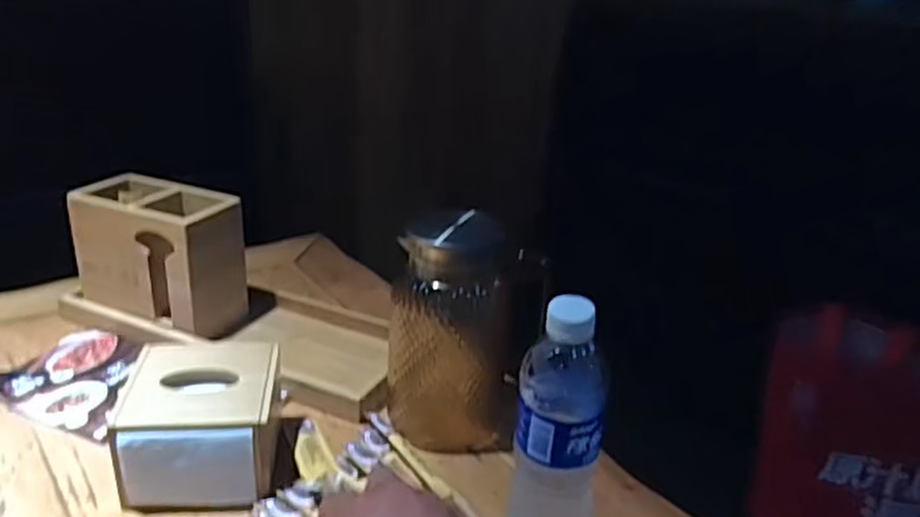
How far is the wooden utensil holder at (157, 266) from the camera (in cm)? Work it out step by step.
Opposite edges: (74, 255), (245, 255)
True size ≈ 19.5 cm
Apparent size = 245 - 74 = 171 px
Focal length ≈ 730 px
Distance from the camera = focal length * true size / apparent size = 730 * 19.5 / 171 = 83.2 cm
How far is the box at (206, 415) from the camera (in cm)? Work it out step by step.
Opposite edges: (110, 425), (279, 425)
True size ≈ 14.8 cm
Apparent size = 279 - 110 = 169 px
Distance from the camera = focal length * true size / apparent size = 730 * 14.8 / 169 = 63.9 cm
